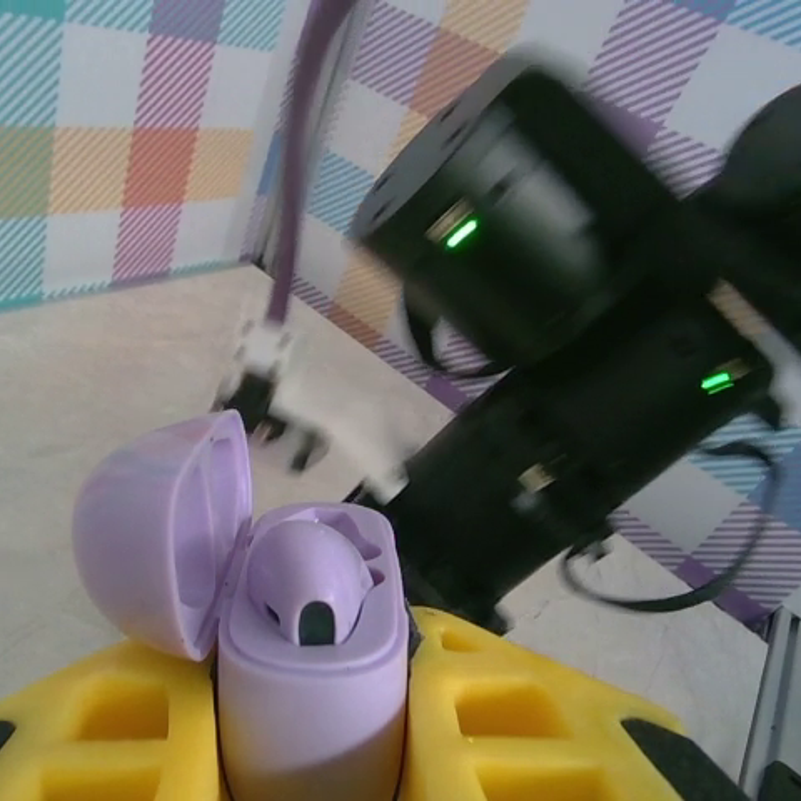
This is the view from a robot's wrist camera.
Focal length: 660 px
[request] Between the lid near 162,516 and the lilac earbud near 307,574, which has the larger pixel column number, counting from the image's left edge: the lid near 162,516 or the lilac earbud near 307,574?
[reply] The lilac earbud.
[request] In a 1x2 grid whose cells are indexed by increasing x, which cell contains the lilac charging case near 177,563, column 1 or column 0?
[reply] Column 0.
